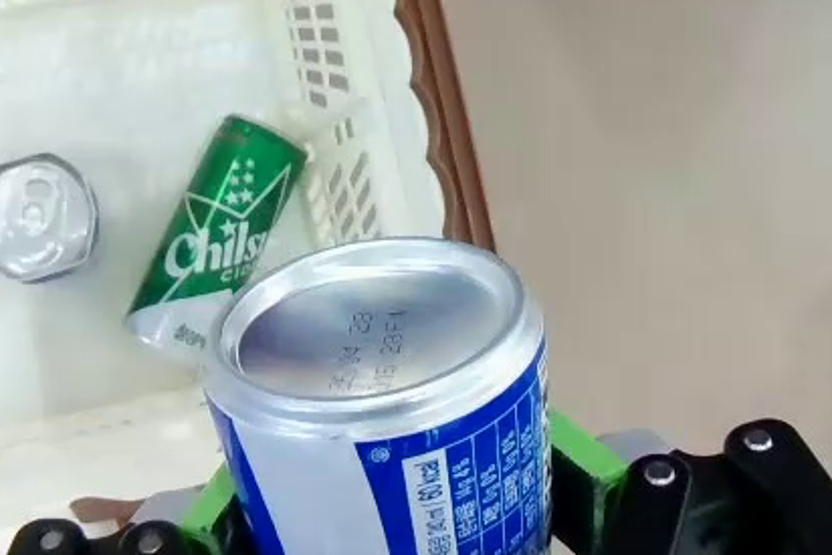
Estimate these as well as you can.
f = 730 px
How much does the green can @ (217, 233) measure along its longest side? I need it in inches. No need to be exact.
~5 inches.

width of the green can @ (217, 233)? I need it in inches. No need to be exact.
~2 inches.

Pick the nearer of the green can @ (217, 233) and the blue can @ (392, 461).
The blue can.

